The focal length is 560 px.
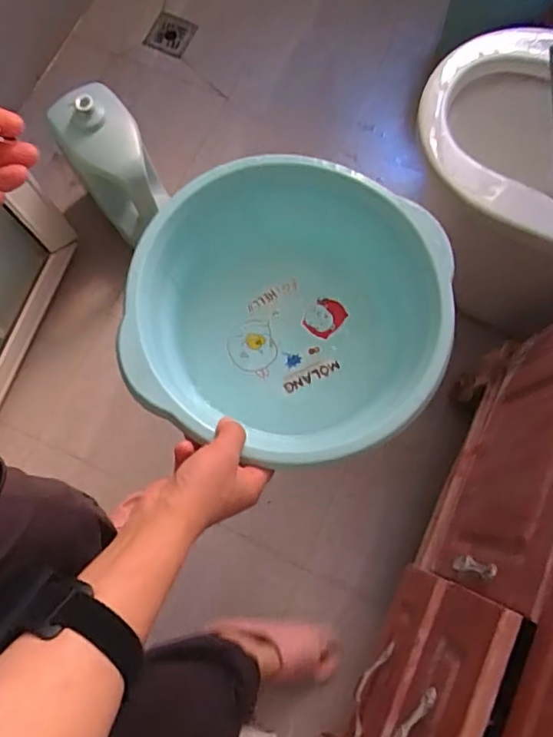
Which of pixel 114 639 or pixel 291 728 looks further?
pixel 291 728

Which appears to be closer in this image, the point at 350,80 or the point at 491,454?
the point at 491,454

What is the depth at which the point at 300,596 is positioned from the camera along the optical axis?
42.72 inches

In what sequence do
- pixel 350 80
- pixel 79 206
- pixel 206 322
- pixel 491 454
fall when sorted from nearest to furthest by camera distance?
pixel 206 322
pixel 491 454
pixel 79 206
pixel 350 80

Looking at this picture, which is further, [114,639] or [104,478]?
[104,478]

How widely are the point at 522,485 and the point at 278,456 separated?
33.9 centimetres

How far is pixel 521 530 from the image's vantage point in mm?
590

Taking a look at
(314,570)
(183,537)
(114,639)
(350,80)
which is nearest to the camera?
(114,639)

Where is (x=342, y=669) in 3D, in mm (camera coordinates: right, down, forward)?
(121, 554, 1023)

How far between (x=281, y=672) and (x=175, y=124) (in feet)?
4.284

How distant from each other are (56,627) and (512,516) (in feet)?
1.644

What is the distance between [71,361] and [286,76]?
85.2cm

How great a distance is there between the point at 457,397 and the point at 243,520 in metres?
0.541

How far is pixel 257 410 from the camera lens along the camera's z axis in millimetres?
540

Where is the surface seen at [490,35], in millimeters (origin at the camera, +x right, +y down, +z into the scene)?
(330, -514, 859)

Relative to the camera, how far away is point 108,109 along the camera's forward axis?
0.966 meters

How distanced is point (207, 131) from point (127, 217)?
461mm

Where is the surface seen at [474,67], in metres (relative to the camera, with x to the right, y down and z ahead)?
(0.314, -0.478, 0.882)

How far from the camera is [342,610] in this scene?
107.1 centimetres

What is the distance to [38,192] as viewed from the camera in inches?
40.26

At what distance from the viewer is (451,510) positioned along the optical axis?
86.0cm

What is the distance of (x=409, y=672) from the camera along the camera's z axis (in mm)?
631

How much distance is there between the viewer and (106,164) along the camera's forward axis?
3.203ft
